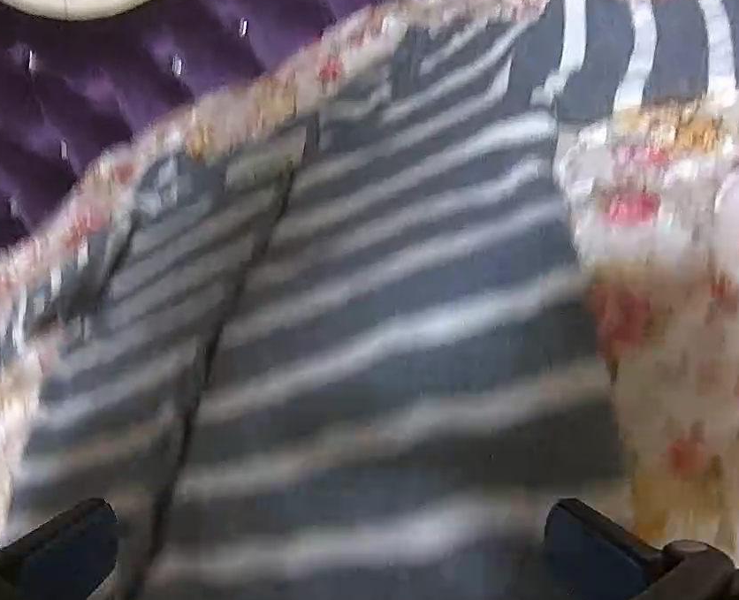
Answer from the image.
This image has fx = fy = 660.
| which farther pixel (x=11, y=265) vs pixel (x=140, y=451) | pixel (x=11, y=265) |
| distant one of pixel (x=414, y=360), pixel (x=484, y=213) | pixel (x=484, y=213) |
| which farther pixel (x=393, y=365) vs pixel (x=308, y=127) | pixel (x=308, y=127) |
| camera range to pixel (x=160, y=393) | 30.2 cm |
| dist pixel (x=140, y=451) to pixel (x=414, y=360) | 13.9 cm |
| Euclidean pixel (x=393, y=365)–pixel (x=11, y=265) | 56.2 cm |
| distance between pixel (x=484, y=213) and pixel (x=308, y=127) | 20.6 cm |
